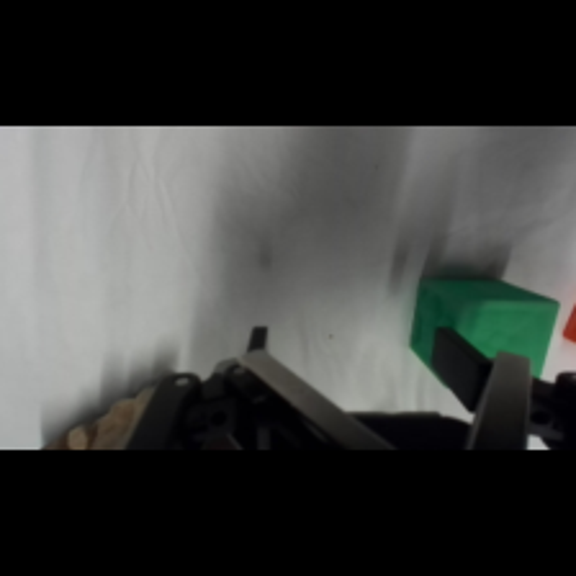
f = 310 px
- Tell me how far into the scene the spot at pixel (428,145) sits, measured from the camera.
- 0.198 m
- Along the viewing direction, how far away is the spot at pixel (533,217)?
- 0.211 m
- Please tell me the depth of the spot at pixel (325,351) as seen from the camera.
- 0.230 m
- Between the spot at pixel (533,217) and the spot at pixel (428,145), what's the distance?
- 0.089 m
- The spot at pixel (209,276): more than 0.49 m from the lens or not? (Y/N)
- N
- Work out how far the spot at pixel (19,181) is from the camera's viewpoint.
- 0.194 m
